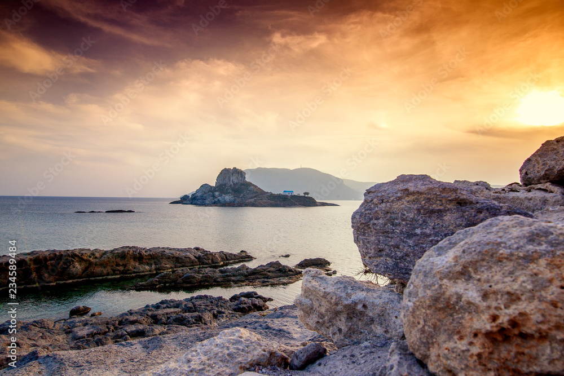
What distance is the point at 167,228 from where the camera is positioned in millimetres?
58469

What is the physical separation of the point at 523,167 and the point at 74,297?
2623 centimetres

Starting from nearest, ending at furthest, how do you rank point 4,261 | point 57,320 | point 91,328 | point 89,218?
point 91,328 < point 57,320 < point 4,261 < point 89,218

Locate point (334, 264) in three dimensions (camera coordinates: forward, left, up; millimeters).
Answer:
(29328, -5421, -7970)

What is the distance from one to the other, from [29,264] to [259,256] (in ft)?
68.7

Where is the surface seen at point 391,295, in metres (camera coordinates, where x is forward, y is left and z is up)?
(6.09, -2.36, -2.31)

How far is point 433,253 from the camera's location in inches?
155

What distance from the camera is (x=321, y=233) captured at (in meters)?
53.4

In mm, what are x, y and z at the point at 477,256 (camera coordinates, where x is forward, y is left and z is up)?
(3271, -2272, -797)

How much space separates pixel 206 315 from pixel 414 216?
41.5 feet

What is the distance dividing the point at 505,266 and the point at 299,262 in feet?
90.2

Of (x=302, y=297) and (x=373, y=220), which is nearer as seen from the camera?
(x=373, y=220)

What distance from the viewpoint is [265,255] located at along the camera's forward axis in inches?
1371

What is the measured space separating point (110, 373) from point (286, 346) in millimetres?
5160

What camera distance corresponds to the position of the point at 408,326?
12.5 feet

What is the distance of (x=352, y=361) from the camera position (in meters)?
5.50

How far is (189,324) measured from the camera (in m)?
13.4

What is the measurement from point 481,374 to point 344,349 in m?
3.51

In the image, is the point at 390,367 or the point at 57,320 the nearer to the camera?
the point at 390,367

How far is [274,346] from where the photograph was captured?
6406mm

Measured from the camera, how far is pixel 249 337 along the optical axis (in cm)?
620

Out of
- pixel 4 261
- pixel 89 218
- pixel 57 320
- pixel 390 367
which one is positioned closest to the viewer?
pixel 390 367

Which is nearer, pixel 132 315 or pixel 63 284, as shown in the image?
pixel 132 315
